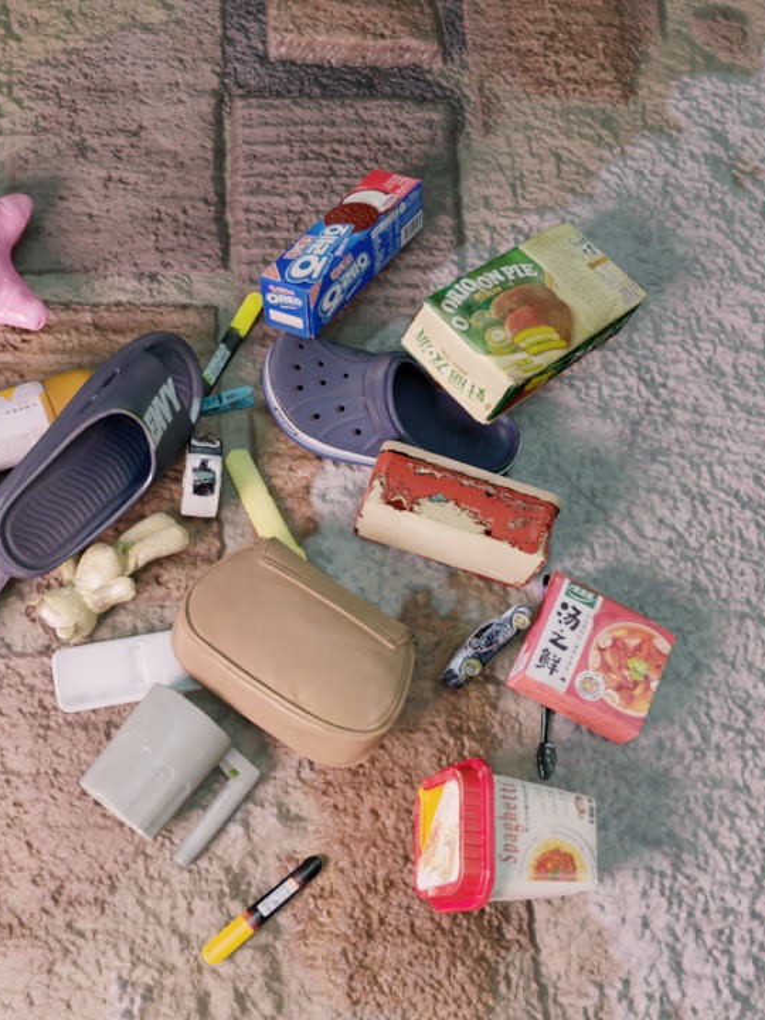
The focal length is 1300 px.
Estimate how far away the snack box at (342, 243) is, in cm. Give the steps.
Edge pixels: (414, 178), (267, 325)
Physical span ~ 19.7 cm
Span in pixels = sqrt((414 - 267)**2 + (325 - 178)**2) = 208 px
Depth = focal length * physical span / span in pixels = 1300 * 19.7 / 208 = 123.1 cm
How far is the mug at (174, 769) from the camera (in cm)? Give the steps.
Edge pixels: (117, 731), (230, 818)
Physical span ~ 11.8 cm
Span in pixels = sqrt((230 - 117)**2 + (818 - 731)**2) = 143 px
Depth = focal length * physical span / span in pixels = 1300 * 11.8 / 143 = 107.3 cm
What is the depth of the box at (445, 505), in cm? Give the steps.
Edge pixels: (365, 488), (548, 549)
Physical span ~ 17.2 cm
Span in pixels = sqrt((548 - 365)**2 + (549 - 488)**2) = 193 px
Depth = focal length * physical span / span in pixels = 1300 * 17.2 / 193 = 115.9 cm
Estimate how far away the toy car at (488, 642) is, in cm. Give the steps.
Edge pixels: (443, 684), (526, 605)
Physical span ~ 10.1 cm
Span in pixels = sqrt((526 - 443)**2 + (684 - 605)**2) = 115 px
Depth = focal length * physical span / span in pixels = 1300 * 10.1 / 115 = 114.2 cm
